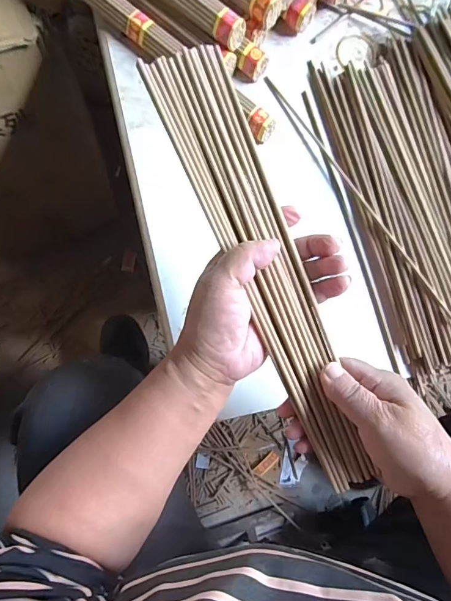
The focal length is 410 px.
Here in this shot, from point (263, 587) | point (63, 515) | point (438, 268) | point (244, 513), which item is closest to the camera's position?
point (263, 587)

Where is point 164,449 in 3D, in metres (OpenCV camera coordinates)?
(-0.044, 0.110, 0.281)

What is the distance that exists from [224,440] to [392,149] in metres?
0.56

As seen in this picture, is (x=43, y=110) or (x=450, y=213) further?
(x=43, y=110)

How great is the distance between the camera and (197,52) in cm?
30.9

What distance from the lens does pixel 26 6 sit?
0.53 metres

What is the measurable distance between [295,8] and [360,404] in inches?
16.42

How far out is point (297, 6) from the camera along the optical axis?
47.4 cm

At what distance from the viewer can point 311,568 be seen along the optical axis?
0.22 m

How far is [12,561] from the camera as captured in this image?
229mm

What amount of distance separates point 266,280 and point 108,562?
227 millimetres

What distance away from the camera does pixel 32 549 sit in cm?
24.1

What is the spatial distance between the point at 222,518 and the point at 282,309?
0.59 m

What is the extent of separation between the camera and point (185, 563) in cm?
23.5

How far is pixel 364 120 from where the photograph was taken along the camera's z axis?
458 millimetres

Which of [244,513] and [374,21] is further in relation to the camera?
[244,513]

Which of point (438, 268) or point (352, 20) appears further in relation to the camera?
point (352, 20)

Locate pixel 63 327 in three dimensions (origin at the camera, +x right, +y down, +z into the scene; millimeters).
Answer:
(-313, 63, 797)

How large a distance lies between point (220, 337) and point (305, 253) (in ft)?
0.29

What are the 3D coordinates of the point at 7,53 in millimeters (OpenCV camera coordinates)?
(-250, -273, 534)

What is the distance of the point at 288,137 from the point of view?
0.46 m

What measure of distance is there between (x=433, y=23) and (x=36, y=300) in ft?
2.44

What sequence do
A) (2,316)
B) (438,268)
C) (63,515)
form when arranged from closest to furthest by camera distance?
1. (63,515)
2. (438,268)
3. (2,316)
